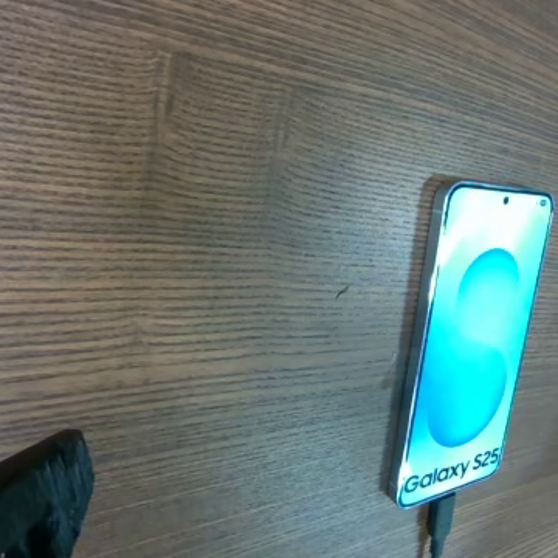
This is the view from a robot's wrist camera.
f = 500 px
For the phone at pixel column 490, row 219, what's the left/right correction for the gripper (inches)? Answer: Right by 2.4 inches.
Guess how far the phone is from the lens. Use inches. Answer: 8.1 inches.
